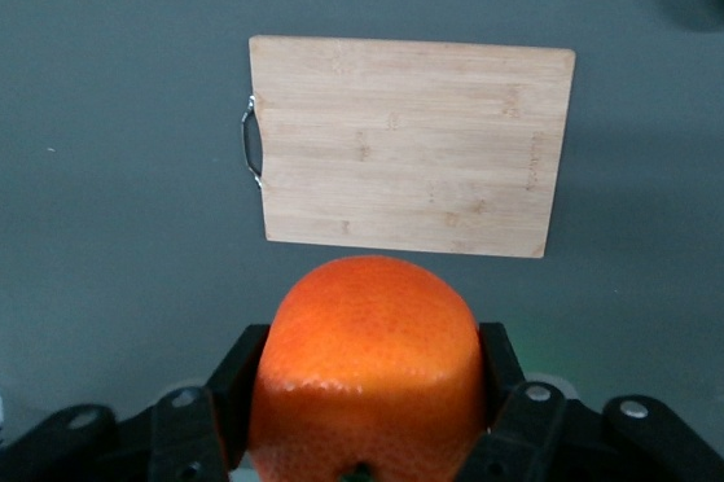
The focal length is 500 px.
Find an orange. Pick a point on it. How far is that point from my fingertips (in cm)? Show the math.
Where the fingertips would meet: pixel (376, 366), depth ~ 16.4 cm
Orange: pixel (368, 384), depth ~ 11.5 cm
Ahead = object depth - fingertip depth = 11.5 - 16.4 = -4.9 cm
Right of the fingertips ~ 0.1 cm
Down from the fingertips ~ -1.5 cm
Distance = sqrt(ahead**2 + right**2 + down**2) = sqrt((-4.9)**2 + 0.1**2 + (-1.5)**2) = 5.1 cm
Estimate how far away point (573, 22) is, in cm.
49.8
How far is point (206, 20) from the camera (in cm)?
51.9
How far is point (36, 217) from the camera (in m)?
0.62
